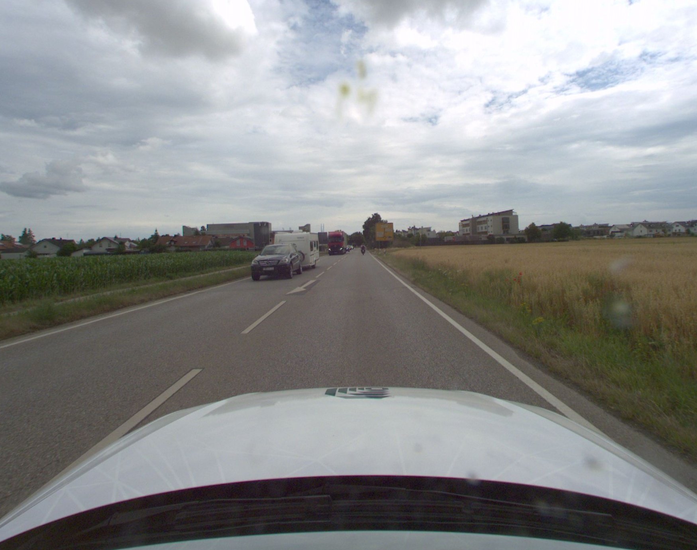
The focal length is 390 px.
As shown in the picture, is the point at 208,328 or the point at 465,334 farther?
the point at 208,328

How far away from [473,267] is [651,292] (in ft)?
24.7

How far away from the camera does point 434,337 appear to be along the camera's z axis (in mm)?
6478

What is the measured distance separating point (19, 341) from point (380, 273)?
50.8ft

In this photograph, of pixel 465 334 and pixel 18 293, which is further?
pixel 18 293

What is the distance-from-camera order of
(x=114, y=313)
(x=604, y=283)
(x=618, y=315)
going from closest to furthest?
(x=618, y=315), (x=604, y=283), (x=114, y=313)

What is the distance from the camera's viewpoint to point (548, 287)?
792 centimetres

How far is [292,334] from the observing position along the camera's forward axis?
6.74 meters

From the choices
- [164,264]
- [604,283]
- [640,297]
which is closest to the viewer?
[640,297]

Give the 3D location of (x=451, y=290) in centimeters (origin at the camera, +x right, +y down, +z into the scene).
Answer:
(313, 44, 1191)

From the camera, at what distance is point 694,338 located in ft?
14.6

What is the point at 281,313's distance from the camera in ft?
28.9

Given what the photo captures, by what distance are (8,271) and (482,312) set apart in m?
18.7

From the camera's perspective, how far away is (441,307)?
30.3ft

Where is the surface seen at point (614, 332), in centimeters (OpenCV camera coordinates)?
(401, 84, 590)

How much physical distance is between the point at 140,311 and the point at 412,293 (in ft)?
24.4

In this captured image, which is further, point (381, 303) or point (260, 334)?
point (381, 303)

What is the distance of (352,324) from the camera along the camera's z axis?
291 inches

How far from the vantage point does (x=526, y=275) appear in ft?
31.0

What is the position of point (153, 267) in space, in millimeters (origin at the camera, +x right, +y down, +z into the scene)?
(-12535, -525, 25073)

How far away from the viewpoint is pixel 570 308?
6.89 m

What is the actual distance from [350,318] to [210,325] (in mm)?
2795

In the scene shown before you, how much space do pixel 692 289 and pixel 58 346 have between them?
9616 mm
